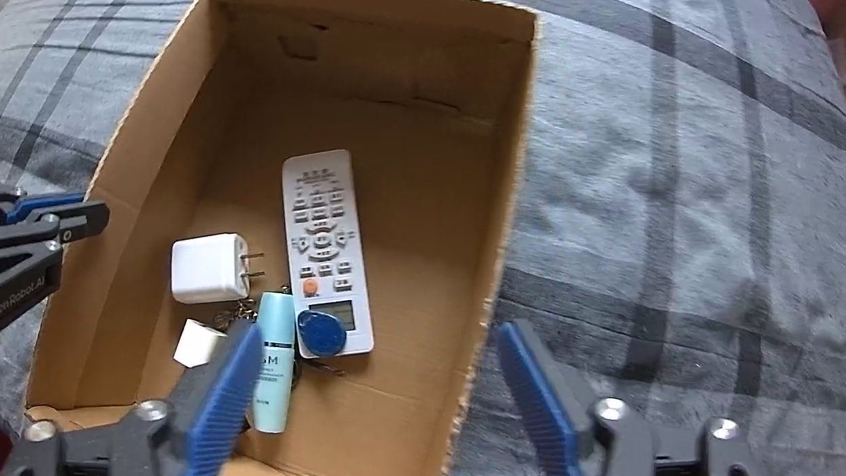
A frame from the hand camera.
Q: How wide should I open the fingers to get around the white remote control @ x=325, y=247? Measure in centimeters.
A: For the white remote control @ x=325, y=247, the width is 4.7cm.
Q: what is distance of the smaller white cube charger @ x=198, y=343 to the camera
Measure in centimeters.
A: The smaller white cube charger @ x=198, y=343 sits 23.9cm from the camera.
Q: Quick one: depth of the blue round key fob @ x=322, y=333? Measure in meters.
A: The distance between the lens and the blue round key fob @ x=322, y=333 is 0.242m.
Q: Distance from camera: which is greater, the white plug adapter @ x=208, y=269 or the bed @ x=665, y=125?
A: Ranking the white plug adapter @ x=208, y=269 and the bed @ x=665, y=125 by depth, the farther comes out as the bed.
